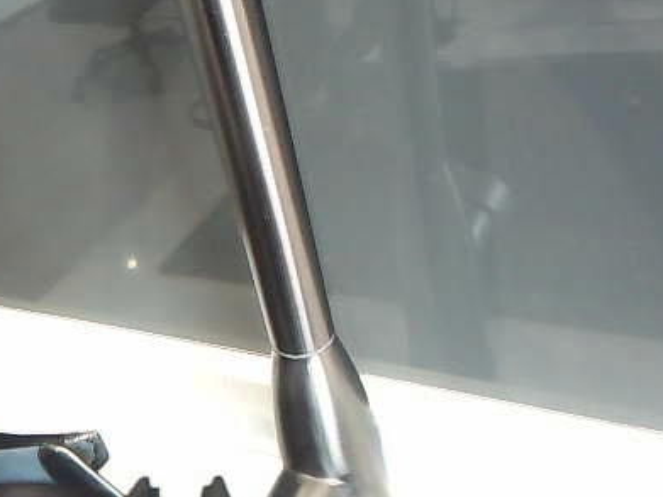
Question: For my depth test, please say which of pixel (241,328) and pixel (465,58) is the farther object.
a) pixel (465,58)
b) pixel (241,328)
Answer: b)

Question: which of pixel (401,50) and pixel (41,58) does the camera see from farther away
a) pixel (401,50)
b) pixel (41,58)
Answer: b)

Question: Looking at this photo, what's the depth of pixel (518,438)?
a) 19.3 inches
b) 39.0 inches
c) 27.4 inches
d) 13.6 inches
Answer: d)

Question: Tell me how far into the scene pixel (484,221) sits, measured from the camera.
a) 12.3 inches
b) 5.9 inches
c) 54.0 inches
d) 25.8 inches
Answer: a)

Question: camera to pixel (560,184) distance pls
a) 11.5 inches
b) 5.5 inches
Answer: a)

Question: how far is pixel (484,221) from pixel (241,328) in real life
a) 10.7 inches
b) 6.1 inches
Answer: b)

